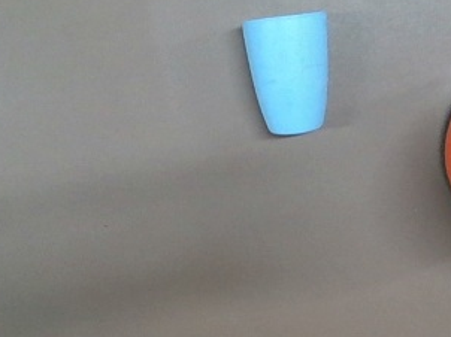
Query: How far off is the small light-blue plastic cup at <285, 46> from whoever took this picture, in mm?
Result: 500 mm.
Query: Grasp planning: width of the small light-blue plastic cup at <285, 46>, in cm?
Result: 6.8 cm.
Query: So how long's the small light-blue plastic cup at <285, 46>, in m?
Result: 0.108 m.
